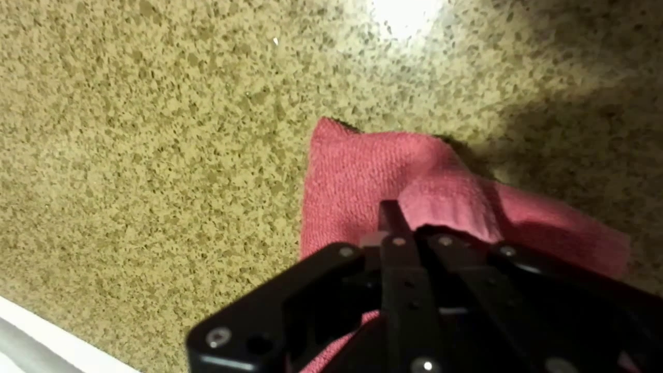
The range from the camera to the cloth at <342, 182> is 0.20 metres.
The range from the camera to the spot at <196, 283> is 0.28 metres.
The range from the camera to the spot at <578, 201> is 0.18 metres.
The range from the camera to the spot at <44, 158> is 0.30 metres.
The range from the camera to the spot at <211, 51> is 0.22 metres.
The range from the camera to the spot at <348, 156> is 0.20 metres.
